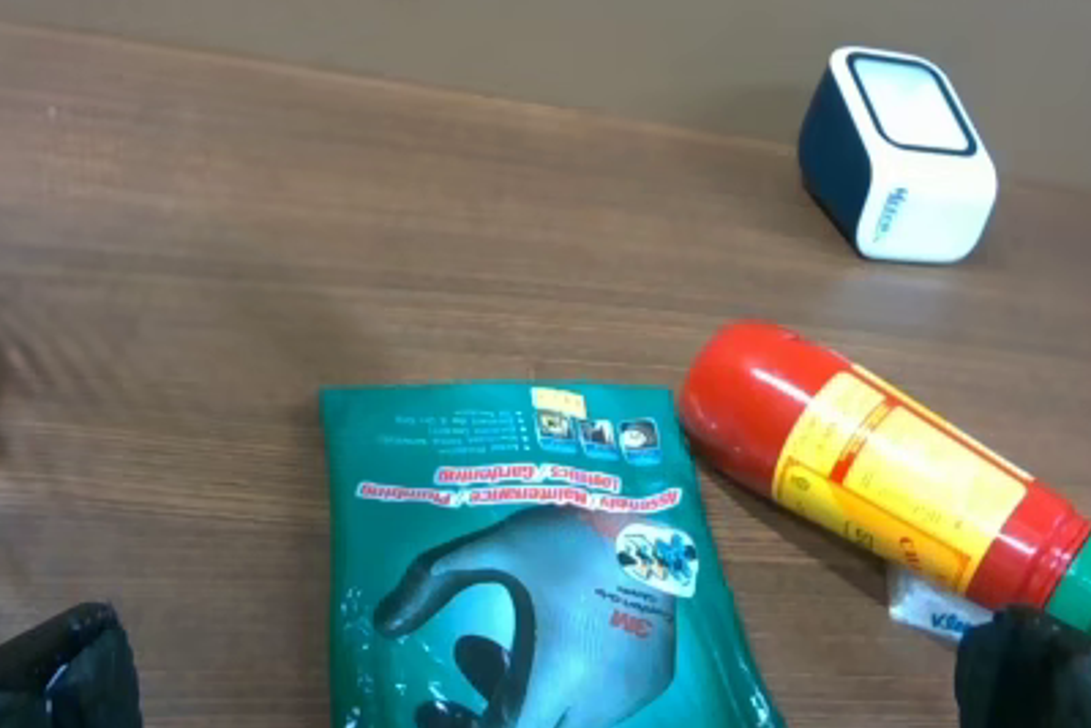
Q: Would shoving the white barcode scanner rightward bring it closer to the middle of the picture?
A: no
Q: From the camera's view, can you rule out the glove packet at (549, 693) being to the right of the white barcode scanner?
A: yes
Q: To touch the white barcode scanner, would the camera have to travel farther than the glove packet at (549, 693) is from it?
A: yes
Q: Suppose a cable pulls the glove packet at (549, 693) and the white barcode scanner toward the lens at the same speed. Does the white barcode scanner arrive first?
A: no
